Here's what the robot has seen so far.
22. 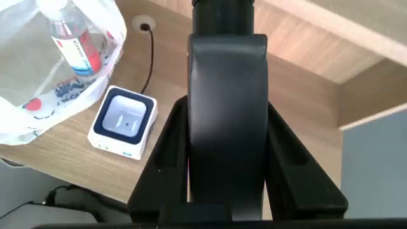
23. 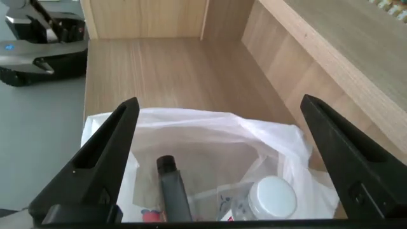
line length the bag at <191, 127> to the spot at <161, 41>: 403 mm
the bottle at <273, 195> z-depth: 189 mm
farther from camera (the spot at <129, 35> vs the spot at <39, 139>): the spot at <39, 139>
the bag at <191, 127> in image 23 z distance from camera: 319 mm
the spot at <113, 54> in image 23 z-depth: 564 mm
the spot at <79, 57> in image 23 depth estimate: 1226 mm
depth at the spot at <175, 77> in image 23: 537 mm
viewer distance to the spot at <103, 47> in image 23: 576 mm
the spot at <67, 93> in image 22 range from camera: 428 mm
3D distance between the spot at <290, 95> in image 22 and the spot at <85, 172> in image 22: 517 mm
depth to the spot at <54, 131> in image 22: 401 mm
